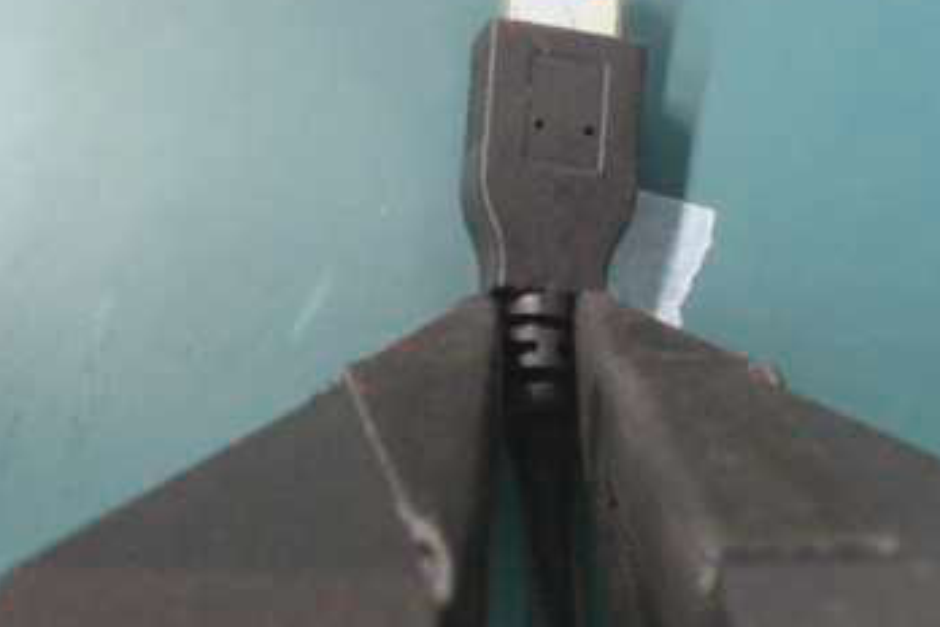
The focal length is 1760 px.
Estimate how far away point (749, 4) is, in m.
0.17
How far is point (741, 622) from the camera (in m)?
0.09
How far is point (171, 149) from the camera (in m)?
0.17
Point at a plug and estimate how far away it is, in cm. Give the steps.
Position in the image: (552, 128)
Edge pixels: (471, 99), (638, 110)
Span in pixels = √((638 - 471)² + (110 - 99)²) = 167 px
Physical span ≈ 1.5 cm
Distance = focal length × physical span / span in pixels = 1760 × 1.5 / 167 = 15.8 cm
